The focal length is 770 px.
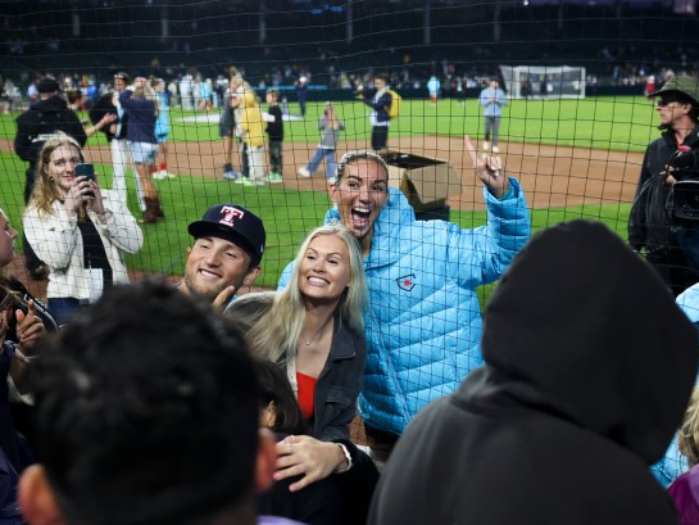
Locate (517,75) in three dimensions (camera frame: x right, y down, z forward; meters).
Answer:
(7.21, -8.03, 33.02)

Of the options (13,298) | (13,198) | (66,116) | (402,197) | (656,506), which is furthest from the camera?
(13,198)

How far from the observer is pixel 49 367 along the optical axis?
0.93 meters

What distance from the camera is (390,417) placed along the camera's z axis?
3.49m

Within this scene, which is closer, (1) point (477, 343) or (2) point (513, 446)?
(2) point (513, 446)

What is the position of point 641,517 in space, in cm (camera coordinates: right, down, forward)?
(44, 38, 115)

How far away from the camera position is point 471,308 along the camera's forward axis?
11.5 ft

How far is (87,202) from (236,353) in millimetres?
3636

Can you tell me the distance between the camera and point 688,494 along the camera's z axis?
66.3 inches

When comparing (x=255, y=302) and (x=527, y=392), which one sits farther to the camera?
(x=255, y=302)

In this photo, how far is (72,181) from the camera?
4.29 metres

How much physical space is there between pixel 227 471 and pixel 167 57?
23.9m

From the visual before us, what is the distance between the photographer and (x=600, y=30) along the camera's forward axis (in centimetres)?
3709

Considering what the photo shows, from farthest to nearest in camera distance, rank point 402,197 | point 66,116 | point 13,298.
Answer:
point 66,116 → point 402,197 → point 13,298

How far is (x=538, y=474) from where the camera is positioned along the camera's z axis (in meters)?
1.18

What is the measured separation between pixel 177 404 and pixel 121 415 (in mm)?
63

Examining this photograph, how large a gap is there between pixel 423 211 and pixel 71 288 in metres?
2.48

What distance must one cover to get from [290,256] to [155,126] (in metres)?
4.10

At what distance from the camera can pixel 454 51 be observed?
119 ft

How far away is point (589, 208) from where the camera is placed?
33.5 ft

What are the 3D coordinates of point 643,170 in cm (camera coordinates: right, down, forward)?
(222, -70, 584)

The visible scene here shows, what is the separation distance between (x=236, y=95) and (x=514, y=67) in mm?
19695

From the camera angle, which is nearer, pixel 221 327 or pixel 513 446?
pixel 221 327
